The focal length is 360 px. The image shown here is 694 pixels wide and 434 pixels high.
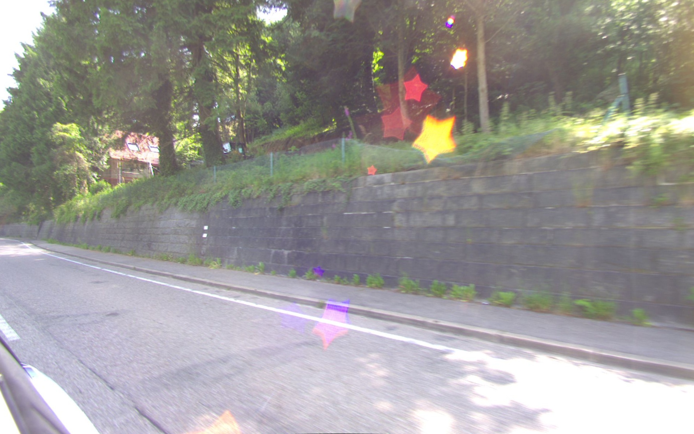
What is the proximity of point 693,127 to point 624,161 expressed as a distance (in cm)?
79

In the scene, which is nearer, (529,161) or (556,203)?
(556,203)

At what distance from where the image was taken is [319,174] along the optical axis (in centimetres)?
937

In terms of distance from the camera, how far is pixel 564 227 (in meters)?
5.49

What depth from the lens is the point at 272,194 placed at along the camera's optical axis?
33.8 feet

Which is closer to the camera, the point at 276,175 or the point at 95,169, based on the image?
the point at 276,175

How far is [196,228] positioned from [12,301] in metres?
5.80

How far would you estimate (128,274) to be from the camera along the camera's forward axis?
496 inches

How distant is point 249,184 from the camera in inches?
455

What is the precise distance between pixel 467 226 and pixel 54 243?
138 ft

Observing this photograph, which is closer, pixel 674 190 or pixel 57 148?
pixel 674 190

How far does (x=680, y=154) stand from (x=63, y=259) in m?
24.4

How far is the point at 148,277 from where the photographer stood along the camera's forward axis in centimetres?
1140

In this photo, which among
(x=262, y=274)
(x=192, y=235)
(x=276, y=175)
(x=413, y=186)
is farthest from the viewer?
(x=192, y=235)

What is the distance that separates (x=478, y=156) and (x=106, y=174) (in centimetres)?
5052

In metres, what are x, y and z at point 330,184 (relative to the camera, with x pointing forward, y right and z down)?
(8.90, -0.27, -0.75)

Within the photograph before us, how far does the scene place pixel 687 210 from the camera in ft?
15.3

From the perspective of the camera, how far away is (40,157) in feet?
122

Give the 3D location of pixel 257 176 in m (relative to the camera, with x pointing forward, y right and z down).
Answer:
(12.06, -2.82, -1.29)

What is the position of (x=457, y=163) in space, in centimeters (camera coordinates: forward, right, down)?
(689, 221, -97)

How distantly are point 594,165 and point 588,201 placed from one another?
0.54 metres

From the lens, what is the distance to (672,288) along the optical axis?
15.0 ft

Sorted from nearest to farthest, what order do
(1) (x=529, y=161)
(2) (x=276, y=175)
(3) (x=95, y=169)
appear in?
(1) (x=529, y=161)
(2) (x=276, y=175)
(3) (x=95, y=169)
